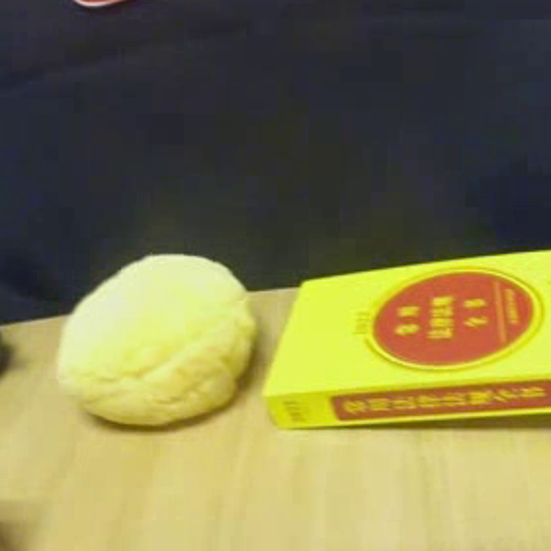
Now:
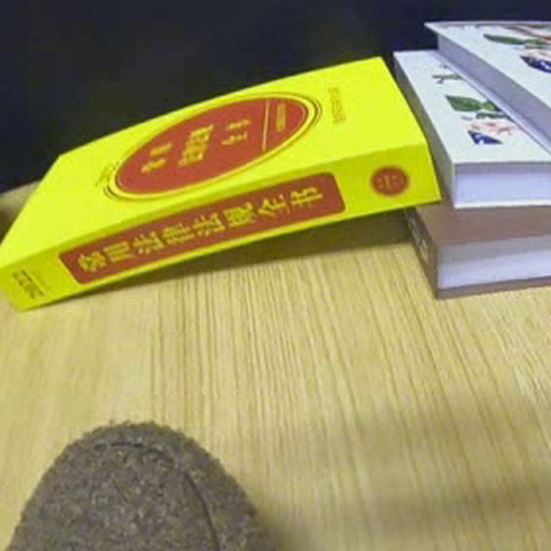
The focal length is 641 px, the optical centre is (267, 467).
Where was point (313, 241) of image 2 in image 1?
[524, 420]
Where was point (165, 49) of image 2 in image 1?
[397, 191]
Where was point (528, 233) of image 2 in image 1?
out of view
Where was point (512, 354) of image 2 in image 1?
out of view
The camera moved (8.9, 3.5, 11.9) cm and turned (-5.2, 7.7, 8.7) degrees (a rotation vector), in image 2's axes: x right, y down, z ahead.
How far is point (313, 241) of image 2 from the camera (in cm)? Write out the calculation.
In image 1: (524, 420)
Lens distortion: too large to triangulate
Depth by eye ≈ 32.9 cm
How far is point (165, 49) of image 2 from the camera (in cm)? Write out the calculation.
In image 1: (397, 191)
Lens distortion: too large to triangulate
Depth by eye ≈ 43.6 cm
